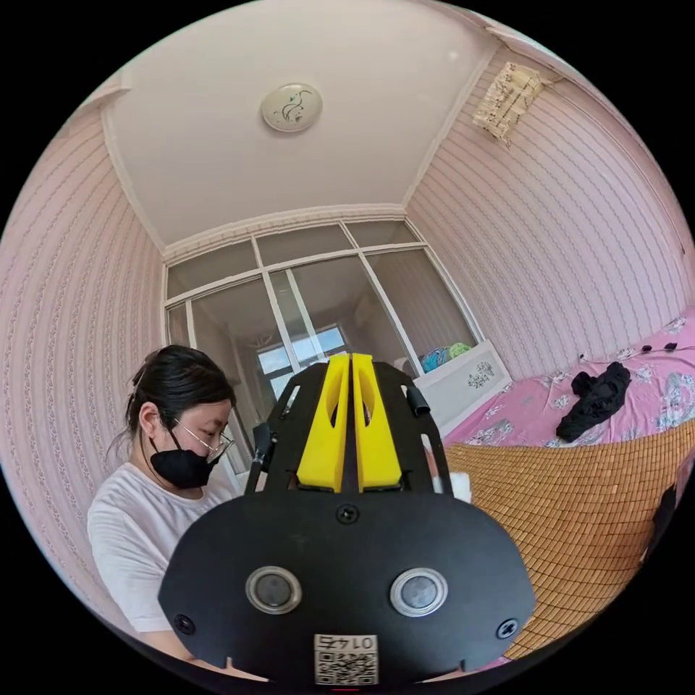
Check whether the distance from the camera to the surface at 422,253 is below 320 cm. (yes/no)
Yes.

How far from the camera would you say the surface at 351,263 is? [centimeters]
Around 201.0 cm.

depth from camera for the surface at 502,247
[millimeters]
Around 1418 mm.

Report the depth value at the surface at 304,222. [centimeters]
Around 199.3 cm.

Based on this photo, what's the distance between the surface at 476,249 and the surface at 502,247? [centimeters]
Around 29.3 cm.

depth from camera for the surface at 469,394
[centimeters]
Around 160.9 cm.

